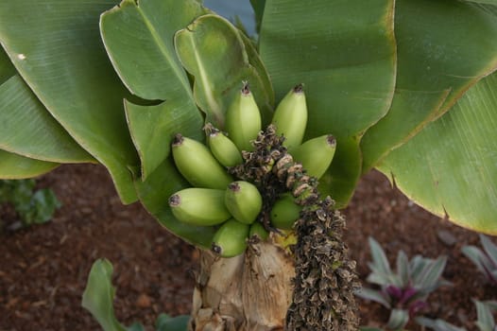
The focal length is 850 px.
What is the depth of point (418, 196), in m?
1.379
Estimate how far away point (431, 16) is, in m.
1.344
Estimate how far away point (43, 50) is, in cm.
127.3
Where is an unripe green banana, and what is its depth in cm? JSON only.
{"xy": [243, 119], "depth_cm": 129.2}
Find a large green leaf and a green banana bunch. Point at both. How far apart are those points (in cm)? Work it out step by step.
Large green leaf: pixel (220, 66), depth ≈ 133.9 cm
Green banana bunch: pixel (250, 166), depth ≈ 125.0 cm
Offset in the image plane ≈ 16.5 cm
Depth offset = 133.9 - 125.0 = 8.9 cm
Distance = √(offset in the image plane² + depth offset²) = √(16.5² + 8.9²) = 18.7 cm
